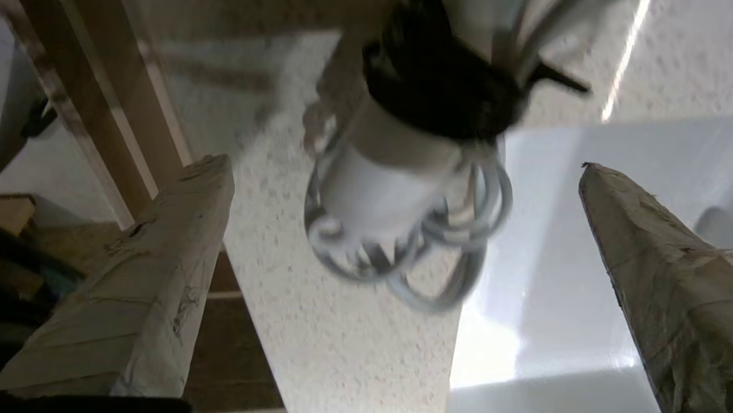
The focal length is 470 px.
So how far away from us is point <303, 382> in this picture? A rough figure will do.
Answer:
343 mm or so.
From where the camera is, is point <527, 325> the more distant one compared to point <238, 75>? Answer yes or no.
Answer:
Yes
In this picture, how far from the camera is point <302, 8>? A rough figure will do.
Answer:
I'd estimate 166 mm.
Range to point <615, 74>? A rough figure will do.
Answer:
Estimated at 189 mm.
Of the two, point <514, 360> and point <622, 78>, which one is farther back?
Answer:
That's point <514, 360>.
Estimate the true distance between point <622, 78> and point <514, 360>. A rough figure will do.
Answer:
435 mm
